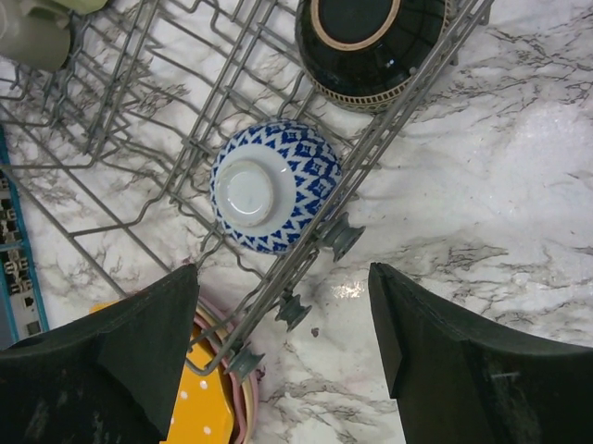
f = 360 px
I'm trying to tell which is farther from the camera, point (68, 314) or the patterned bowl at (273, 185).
point (68, 314)

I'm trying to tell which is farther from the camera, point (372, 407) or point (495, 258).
point (372, 407)

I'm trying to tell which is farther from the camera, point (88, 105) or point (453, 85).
point (88, 105)

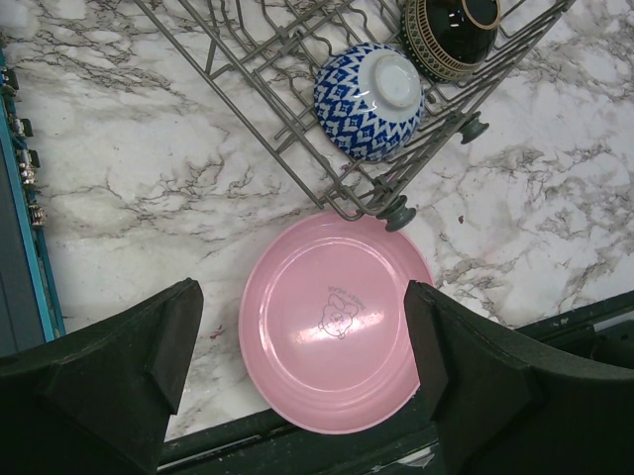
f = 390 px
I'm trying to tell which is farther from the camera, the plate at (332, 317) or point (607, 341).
point (607, 341)

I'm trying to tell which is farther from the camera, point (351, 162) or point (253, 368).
point (351, 162)

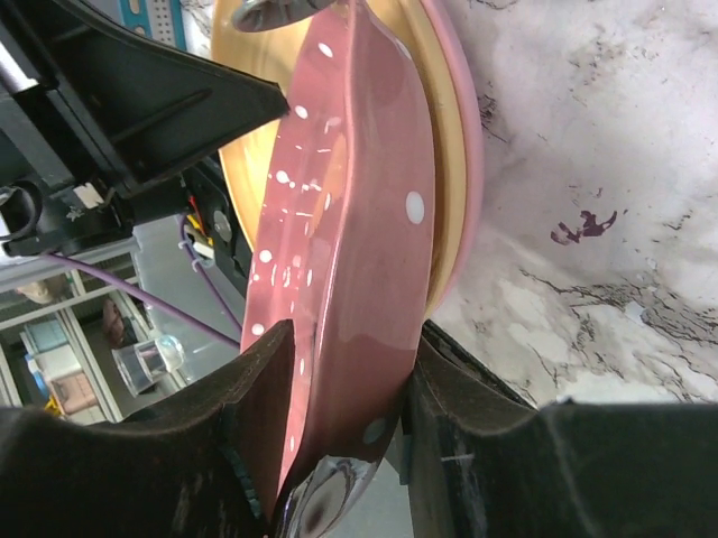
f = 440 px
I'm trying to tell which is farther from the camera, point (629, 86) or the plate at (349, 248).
point (629, 86)

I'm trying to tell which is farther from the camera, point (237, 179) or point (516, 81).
point (237, 179)

